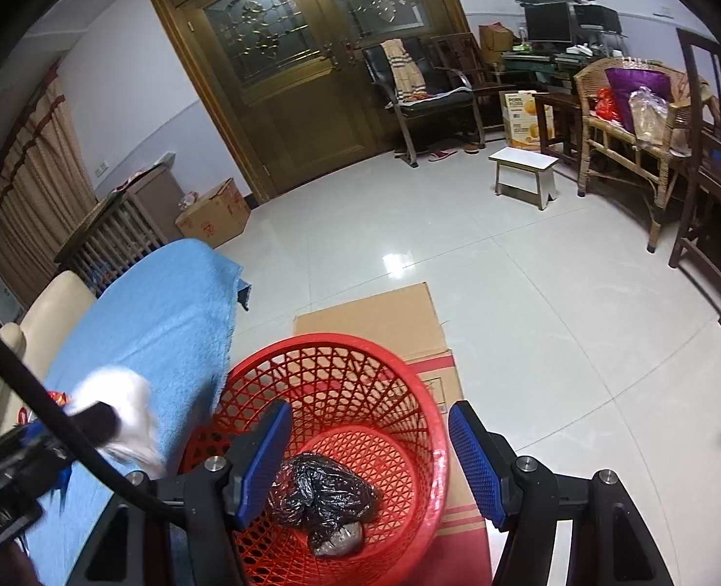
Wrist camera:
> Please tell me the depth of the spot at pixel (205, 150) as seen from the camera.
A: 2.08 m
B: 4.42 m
A
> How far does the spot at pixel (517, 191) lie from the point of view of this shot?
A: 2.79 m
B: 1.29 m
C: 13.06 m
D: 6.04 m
B
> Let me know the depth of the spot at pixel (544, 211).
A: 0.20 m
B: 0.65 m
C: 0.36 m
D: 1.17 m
D
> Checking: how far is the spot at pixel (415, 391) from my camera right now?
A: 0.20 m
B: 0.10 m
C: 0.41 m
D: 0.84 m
A
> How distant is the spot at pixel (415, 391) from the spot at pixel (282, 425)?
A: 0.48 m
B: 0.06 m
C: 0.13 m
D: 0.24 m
C
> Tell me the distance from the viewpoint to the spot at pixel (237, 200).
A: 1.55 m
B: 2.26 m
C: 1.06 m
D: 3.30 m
B
